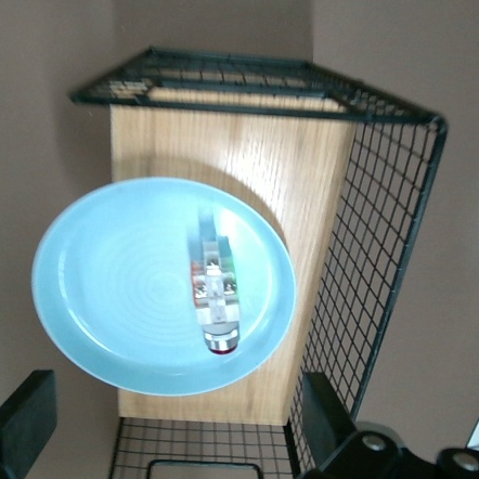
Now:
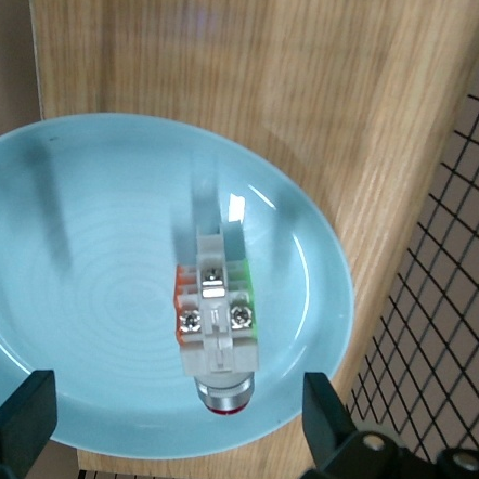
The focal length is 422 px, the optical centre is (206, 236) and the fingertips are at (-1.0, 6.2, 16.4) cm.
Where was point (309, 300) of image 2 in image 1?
[271, 283]
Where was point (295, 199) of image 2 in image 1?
[259, 222]
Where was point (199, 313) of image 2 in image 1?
[205, 285]
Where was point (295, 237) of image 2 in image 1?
[261, 244]
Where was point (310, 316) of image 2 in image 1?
[273, 294]
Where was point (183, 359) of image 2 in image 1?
[197, 316]
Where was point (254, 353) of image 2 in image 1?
[237, 310]
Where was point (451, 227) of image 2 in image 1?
[346, 233]
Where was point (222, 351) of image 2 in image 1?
[219, 308]
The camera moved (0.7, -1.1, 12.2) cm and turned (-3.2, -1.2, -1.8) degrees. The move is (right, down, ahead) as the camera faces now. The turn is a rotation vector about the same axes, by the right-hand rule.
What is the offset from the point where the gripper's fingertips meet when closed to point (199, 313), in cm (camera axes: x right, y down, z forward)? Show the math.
Same point in image 1: (205, 285)
Lens distortion: small
Without the rotation = (205, 285) rotated by (3.2, 1.2, 1.8) degrees = (213, 261)
Parallax in y = 261 - 313 = -52 px
Pixels from centre = 261 - 236 = 25 px
Depth = (focal length * move down - pixels from centre * move ahead) / parallax = (422 * (-1.1) - 25 * 12.2) / (-52) = (-464.2 - 305) / (-52) = -769.2 / (-52) = 14.8 cm
Right of the camera = (x - centre x) * depth / focal length = (199 - 206) * 14.8 / 422 = -0.2 cm
Down from the camera = (y - centre y) * depth / focal length = (313 - 236) * 14.8 / 422 = 2.7 cm
Offset = (right, down, depth) - fingertips = (-0.2, 2.7, 14.8) - (-1.0, 6.2, 16.4) = (0.8, -3.5, -1.6) cm
Would the fingertips close on that exact spot? no
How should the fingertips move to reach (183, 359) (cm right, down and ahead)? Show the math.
Same point in image 1: (197, 316)
Lens distortion: small
Without the rotation = (197, 316) rotated by (3.2, 1.2, 1.8) degrees = (204, 292)
Parallax in y = 292 - 359 = -67 px
Pixels from centre = 292 - 236 = 56 px
Depth = (focal length * move down - pixels from centre * move ahead) / parallax = (422 * (-1.1) - 56 * 12.2) / (-67) = (-464.2 - 683.2) / (-67) = -1147.4 / (-67) = 17.1 cm
Right of the camera = (x - centre x) * depth / focal length = (183 - 206) * 17.1 / 422 = -0.9 cm
Down from the camera = (y - centre y) * depth / focal length = (359 - 236) * 17.1 / 422 = 5.0 cm
Offset = (right, down, depth) - fingertips = (-0.9, 5.0, 17.1) - (-1.0, 6.2, 16.4) = (0.1, -1.2, 0.7) cm
Would the fingertips close on that exact spot? maybe
